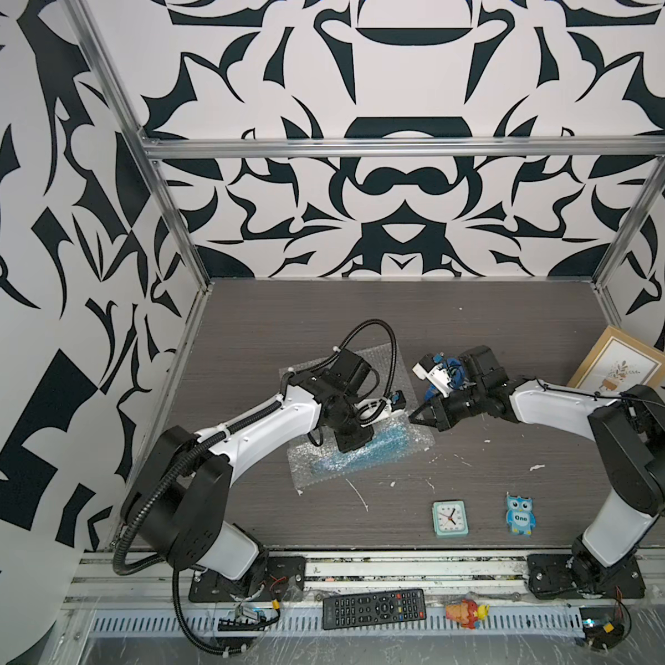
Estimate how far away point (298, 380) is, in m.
0.64
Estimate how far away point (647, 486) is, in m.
0.47
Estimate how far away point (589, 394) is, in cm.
57.8
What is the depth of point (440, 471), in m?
0.89
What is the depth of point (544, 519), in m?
0.82
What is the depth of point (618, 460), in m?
0.49
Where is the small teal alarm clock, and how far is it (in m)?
(449, 515), 0.806 m
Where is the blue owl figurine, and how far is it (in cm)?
(520, 516), 81.1 cm
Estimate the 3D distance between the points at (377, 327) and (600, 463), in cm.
40.3
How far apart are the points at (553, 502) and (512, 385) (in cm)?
31.1
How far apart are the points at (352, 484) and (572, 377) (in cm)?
54.9
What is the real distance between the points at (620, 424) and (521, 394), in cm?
17.9
